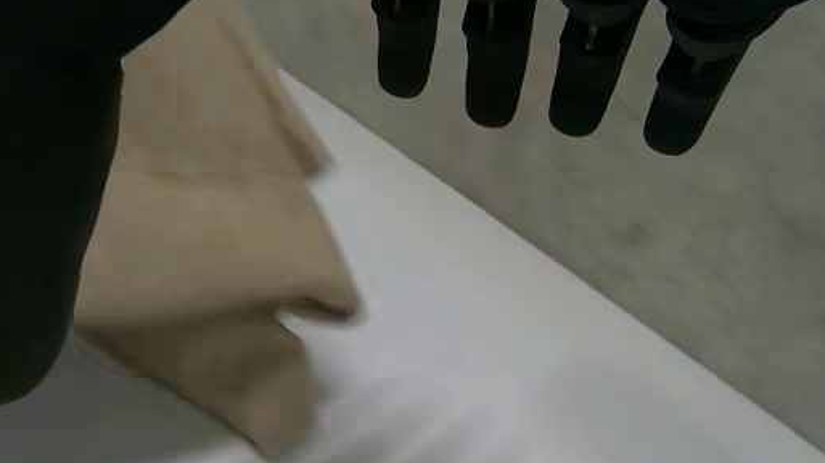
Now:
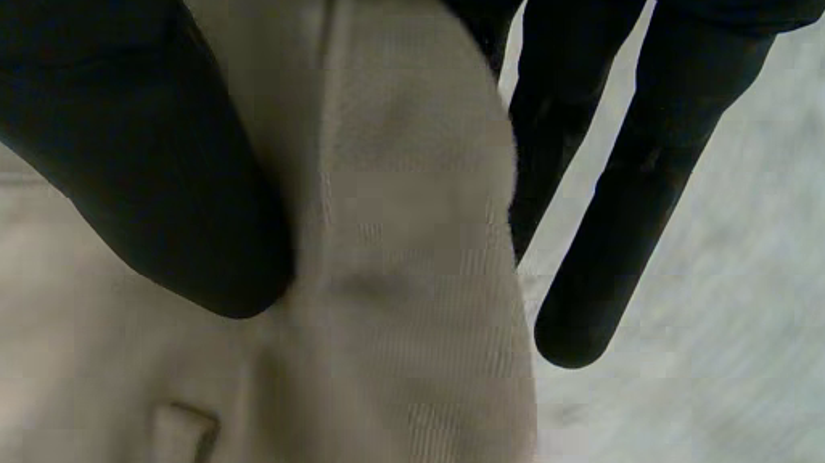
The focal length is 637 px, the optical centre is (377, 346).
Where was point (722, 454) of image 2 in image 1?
[791, 254]
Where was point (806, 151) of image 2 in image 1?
out of view
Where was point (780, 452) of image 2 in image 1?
out of view
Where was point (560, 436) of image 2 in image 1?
[628, 259]
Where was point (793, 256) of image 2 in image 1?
out of view
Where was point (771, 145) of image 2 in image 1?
out of view
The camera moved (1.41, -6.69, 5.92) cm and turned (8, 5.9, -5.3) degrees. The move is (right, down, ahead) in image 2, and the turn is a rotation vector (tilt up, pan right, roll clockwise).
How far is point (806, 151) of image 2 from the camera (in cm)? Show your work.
Same point in image 1: out of view, so can't triangulate
Depth by eye: about 53.2 cm
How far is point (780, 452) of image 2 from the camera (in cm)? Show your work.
Same point in image 1: out of view, so can't triangulate
Depth by eye: about 56.1 cm
